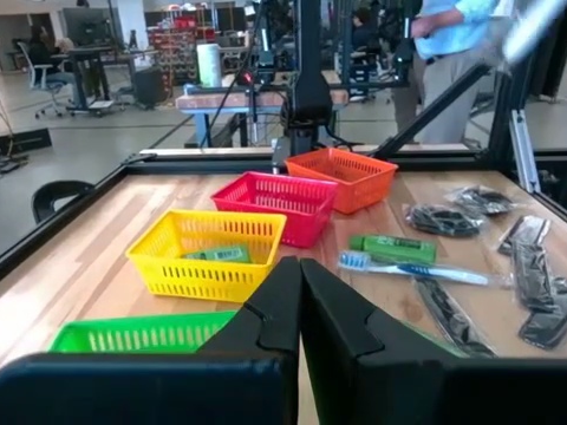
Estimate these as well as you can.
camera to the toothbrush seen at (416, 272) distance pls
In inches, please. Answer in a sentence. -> Measured from the camera, the toothbrush seen at (416, 272) is 17.0 inches away.
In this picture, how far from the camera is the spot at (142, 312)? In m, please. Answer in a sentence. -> The z-distance from the camera to the spot at (142, 312) is 0.385 metres.
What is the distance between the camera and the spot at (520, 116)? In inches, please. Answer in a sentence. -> Measured from the camera, the spot at (520, 116) is 26.9 inches away.
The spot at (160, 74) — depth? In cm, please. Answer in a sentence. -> The distance between the lens and the spot at (160, 74) is 430.1 centimetres.
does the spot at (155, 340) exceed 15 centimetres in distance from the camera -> yes
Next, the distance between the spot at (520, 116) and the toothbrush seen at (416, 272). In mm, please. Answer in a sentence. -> The 3D distance between the spot at (520, 116) and the toothbrush seen at (416, 272) comes to 433 millimetres.
